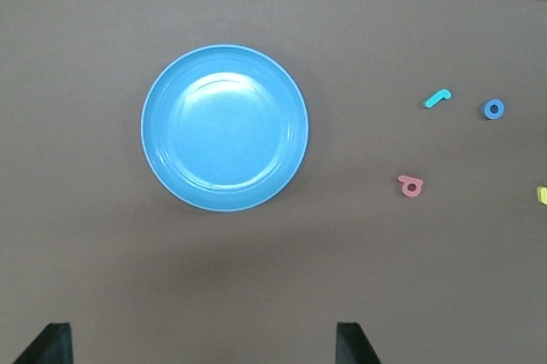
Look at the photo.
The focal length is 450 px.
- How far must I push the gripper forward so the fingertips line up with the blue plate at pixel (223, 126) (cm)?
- 39.0 centimetres
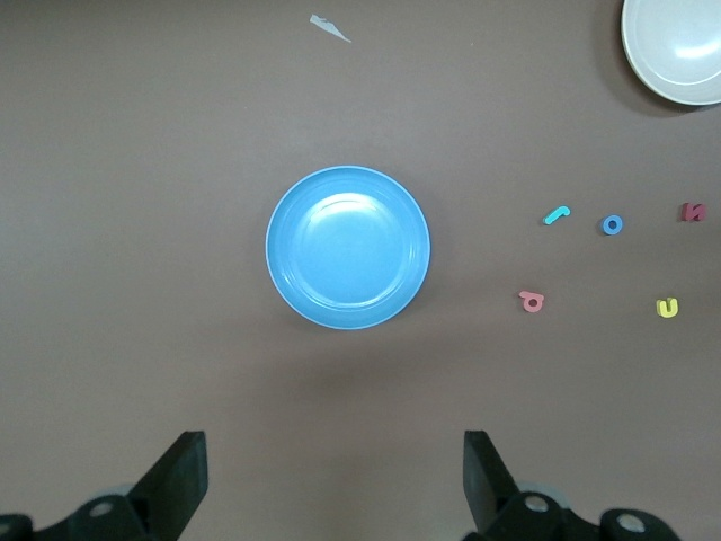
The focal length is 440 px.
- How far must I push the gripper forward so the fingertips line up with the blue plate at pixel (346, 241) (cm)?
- 38.6 centimetres
